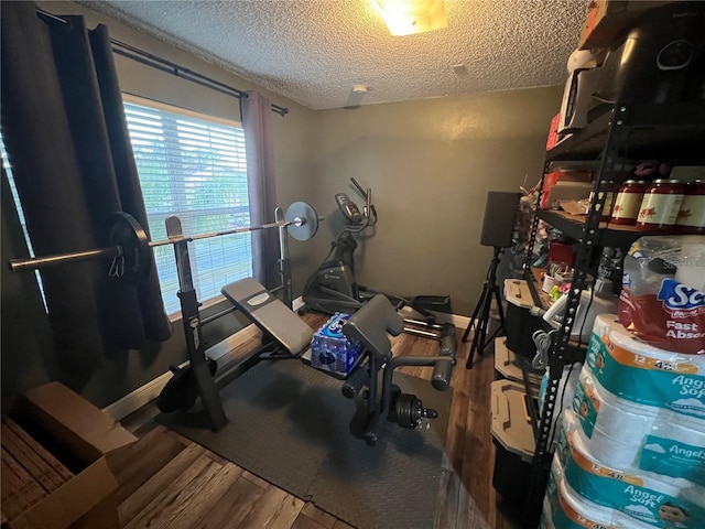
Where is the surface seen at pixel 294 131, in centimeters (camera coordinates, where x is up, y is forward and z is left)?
(135, 301, 59)

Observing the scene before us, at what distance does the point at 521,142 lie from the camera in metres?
2.50

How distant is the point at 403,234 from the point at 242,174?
1.66m

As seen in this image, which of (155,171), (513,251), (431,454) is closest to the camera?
(431,454)

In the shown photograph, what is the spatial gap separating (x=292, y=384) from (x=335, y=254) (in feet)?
4.96

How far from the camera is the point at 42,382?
1447 mm

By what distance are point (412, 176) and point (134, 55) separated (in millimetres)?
2250

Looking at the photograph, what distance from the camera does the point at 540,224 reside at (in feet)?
6.20

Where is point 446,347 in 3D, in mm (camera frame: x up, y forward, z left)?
(-459, 1625, -519)

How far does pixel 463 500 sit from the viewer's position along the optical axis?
134cm

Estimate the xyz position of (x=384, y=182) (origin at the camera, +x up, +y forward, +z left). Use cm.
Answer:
(85, 307, -34)

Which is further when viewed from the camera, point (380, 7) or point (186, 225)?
point (186, 225)

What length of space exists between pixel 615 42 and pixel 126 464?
104 inches

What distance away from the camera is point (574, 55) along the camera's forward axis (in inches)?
40.6

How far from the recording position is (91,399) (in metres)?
1.65

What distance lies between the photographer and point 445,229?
292 centimetres

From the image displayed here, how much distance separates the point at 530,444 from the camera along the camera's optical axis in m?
1.19

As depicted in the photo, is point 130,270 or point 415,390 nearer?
point 130,270

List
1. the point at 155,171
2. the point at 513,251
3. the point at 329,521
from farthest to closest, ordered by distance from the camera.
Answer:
the point at 513,251 → the point at 155,171 → the point at 329,521

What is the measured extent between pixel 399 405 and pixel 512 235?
1461mm

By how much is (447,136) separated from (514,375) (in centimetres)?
210

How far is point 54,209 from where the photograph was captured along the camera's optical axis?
131 cm

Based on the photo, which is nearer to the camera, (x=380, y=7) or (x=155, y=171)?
(x=380, y=7)
